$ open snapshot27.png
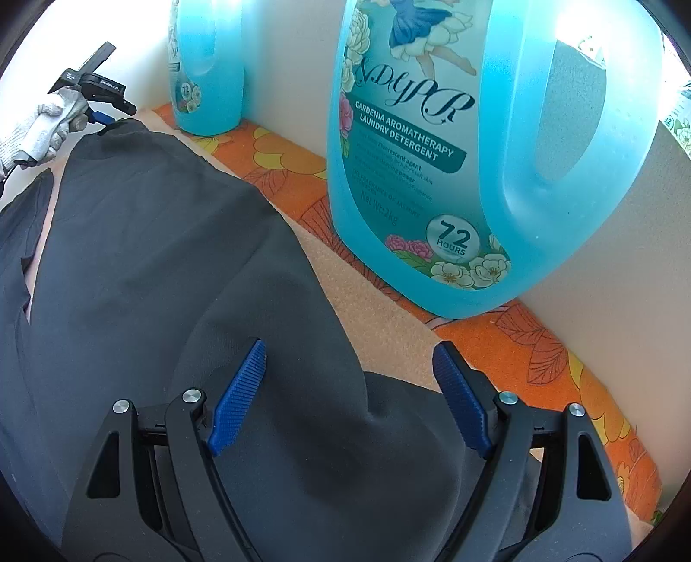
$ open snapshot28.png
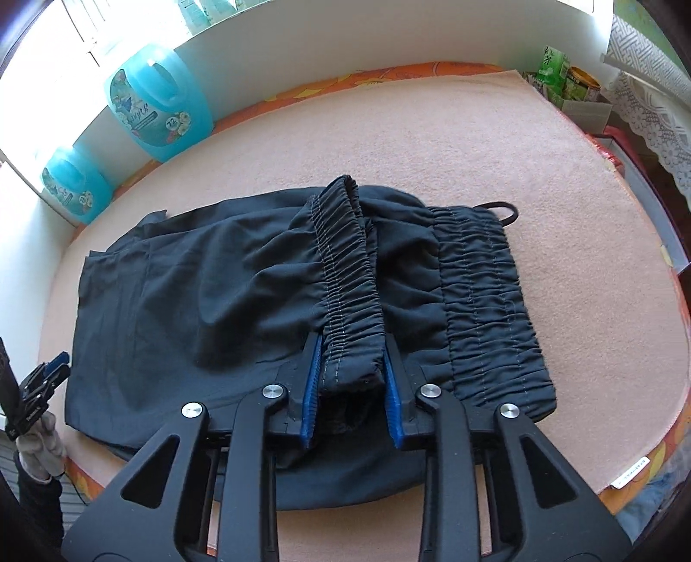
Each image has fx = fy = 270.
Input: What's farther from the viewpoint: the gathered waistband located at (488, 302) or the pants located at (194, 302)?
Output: the pants
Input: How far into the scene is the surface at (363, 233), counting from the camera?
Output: 113 mm
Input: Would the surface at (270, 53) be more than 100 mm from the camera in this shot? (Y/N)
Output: Y
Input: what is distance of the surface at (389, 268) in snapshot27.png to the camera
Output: 151 mm
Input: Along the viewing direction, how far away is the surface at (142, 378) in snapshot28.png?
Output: 137 mm
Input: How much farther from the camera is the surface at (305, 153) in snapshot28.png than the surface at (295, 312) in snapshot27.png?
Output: 111 mm
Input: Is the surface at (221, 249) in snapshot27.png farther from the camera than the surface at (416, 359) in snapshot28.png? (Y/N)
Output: Y
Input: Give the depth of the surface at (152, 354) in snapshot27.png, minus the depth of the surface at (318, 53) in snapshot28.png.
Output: -194 mm
